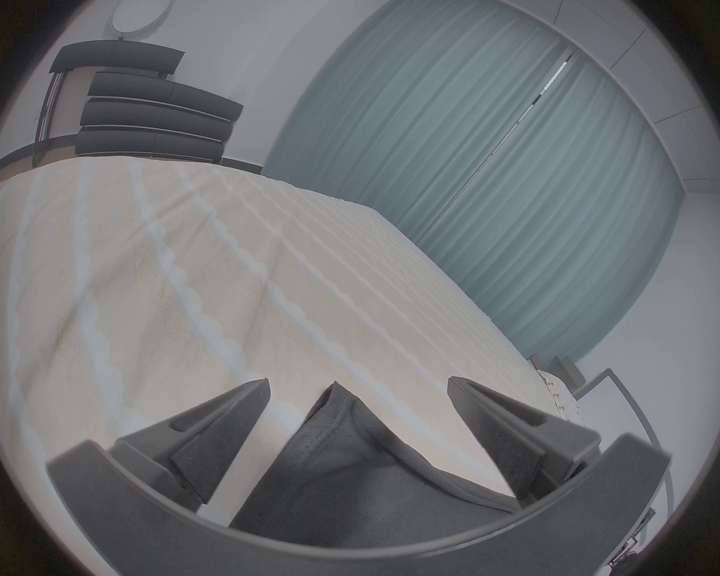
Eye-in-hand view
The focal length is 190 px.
Please report how much more distance separates the camera from the surface at (363, 287) than from the surface at (371, 403). In centimeters, please. Leave out the unit.

14.8

Estimate depth: the surface at (452, 374). In centimeters, please. Leave out the unit.

27.7

Determine whether the surface at (312, 162) is located at a distance greater than 360 cm from the camera. Yes or no?

no

Determine whether the surface at (285, 185) or the surface at (423, 240) is closer to the camera.

surface at (285, 185)

How far are the surface at (371, 403) and the surface at (423, 240) from each other in centimeters? Leave out the unit.

129.9

The surface at (433, 257) — depth in centimeters? Leave out the unit.

130.6

